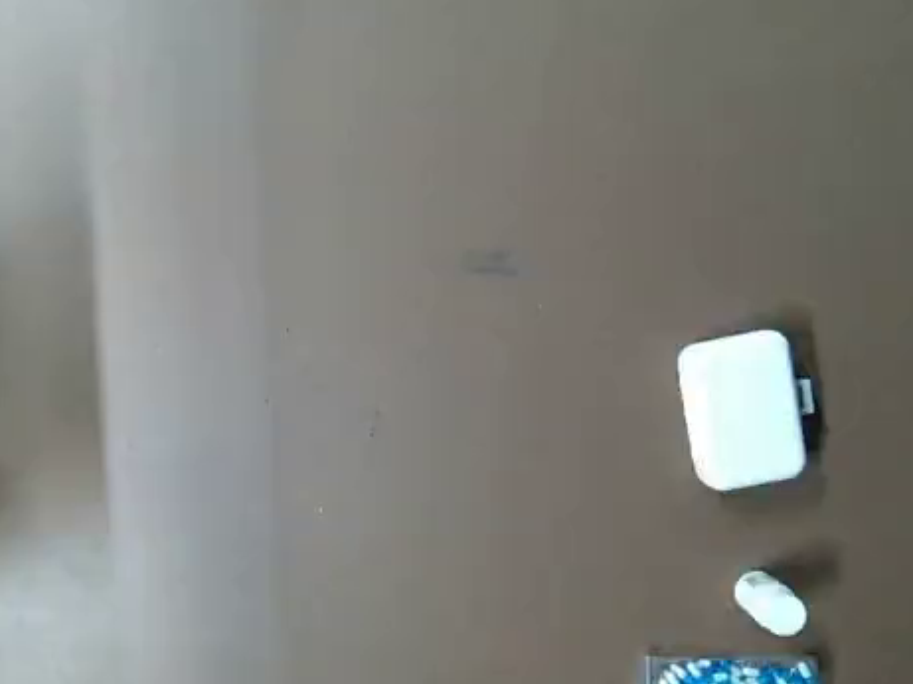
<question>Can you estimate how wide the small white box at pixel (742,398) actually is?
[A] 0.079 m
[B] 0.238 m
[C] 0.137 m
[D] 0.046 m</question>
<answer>A</answer>
